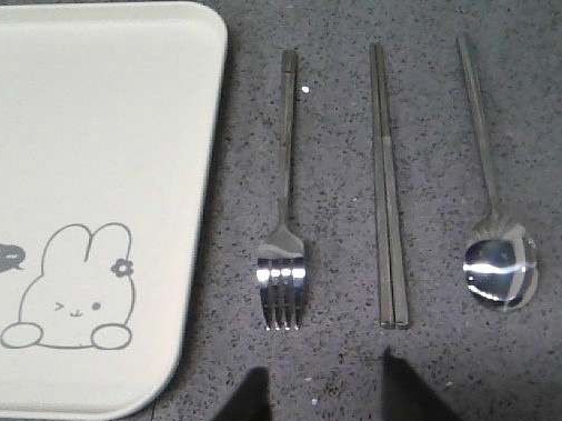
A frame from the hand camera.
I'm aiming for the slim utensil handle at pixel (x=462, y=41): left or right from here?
right
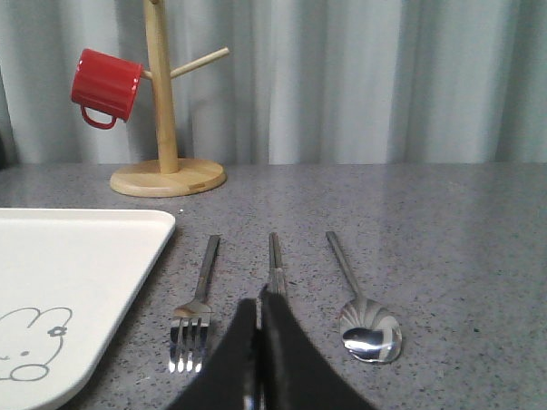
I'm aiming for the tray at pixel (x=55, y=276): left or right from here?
left
